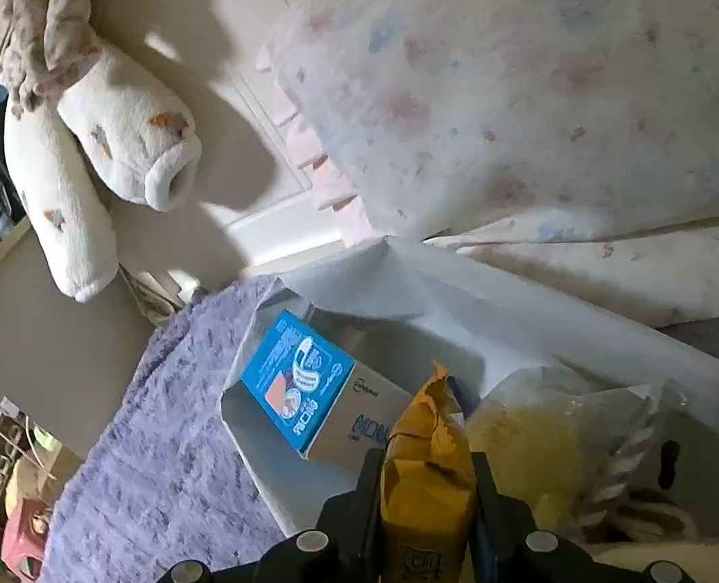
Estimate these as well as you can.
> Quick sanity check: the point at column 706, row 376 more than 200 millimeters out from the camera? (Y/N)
N
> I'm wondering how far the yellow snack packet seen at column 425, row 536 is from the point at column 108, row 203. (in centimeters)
61.0 centimeters
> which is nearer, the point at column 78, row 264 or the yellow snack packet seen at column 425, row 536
the yellow snack packet seen at column 425, row 536
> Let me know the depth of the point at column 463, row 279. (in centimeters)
18.7 centimeters
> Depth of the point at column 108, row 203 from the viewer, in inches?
20.2 inches
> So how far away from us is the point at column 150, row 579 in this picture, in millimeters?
300 millimeters
